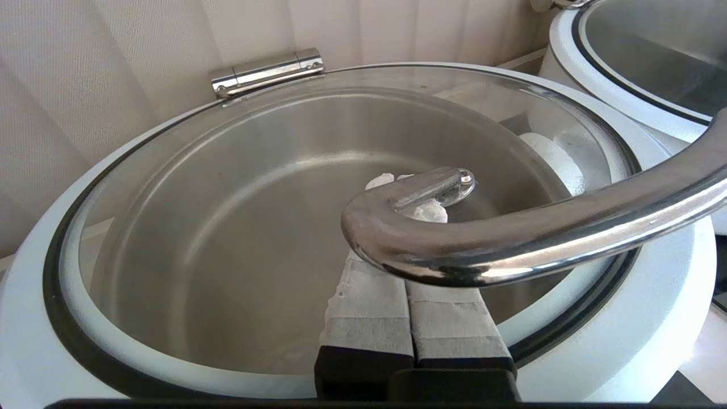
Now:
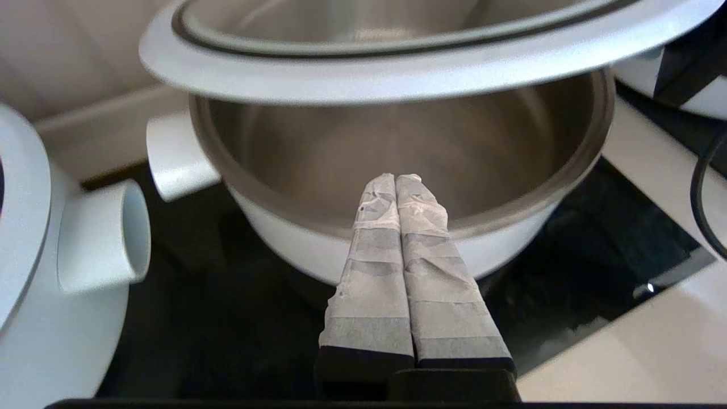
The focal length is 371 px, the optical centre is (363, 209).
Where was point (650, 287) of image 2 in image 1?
out of view
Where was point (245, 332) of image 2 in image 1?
out of view
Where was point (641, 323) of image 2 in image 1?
out of view
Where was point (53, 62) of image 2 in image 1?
out of view
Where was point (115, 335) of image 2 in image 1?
out of view
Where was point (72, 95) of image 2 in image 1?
out of view
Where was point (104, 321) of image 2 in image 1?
out of view
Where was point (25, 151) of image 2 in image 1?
out of view
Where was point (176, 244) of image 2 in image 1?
out of view
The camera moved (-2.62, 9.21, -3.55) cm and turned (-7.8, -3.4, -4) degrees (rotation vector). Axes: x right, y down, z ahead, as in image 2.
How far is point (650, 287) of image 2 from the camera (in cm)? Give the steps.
Same point in image 1: out of view, so can't triangulate
Estimated depth ≈ 31.6 cm
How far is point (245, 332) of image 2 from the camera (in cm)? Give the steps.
Same point in image 1: out of view, so can't triangulate
Estimated depth ≈ 29.3 cm
